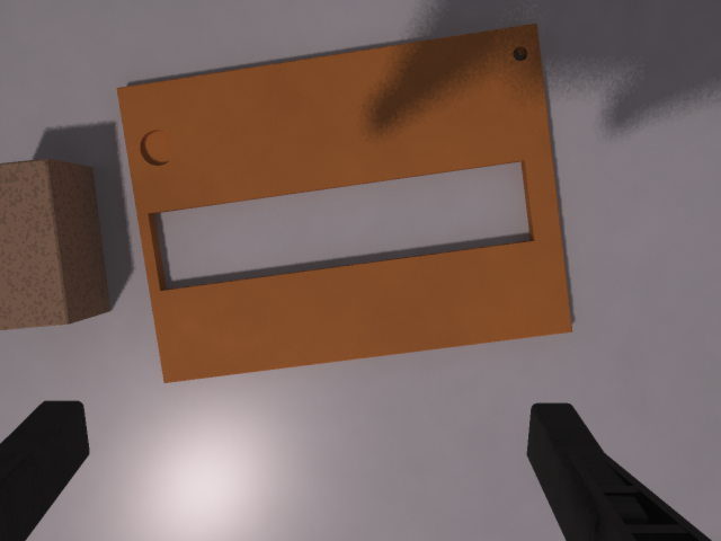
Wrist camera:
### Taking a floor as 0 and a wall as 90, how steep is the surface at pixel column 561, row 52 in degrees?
0

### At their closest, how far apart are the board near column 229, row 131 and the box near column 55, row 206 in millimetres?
21

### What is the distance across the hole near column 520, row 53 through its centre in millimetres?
6

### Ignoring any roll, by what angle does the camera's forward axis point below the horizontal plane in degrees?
85

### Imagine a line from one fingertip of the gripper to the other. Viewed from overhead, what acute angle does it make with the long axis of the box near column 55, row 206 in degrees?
84

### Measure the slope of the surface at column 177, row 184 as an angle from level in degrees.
0

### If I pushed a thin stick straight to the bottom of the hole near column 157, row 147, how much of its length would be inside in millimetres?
4

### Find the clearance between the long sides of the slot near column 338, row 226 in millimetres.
37

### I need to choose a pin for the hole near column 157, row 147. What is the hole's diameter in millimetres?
17

